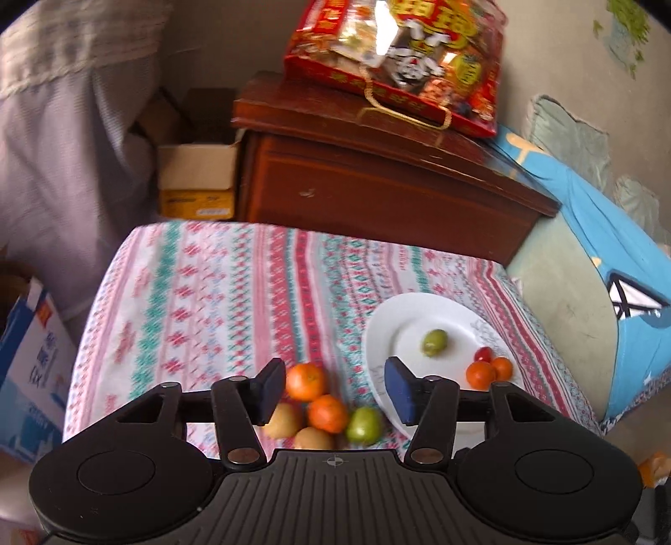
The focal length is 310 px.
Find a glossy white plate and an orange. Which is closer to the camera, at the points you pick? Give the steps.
Glossy white plate: at (397, 328), depth ≈ 32.6 cm
Orange: at (327, 413), depth ≈ 22.0 cm
Compare the depths: 22.0 < 32.6
Closer to the camera: orange
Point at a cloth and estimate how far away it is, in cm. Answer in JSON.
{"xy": [196, 303], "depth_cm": 28.2}
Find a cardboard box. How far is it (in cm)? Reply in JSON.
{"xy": [192, 193], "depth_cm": 45.2}
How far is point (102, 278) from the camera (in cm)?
40.1
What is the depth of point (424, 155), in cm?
32.0
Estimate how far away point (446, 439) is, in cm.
6.5
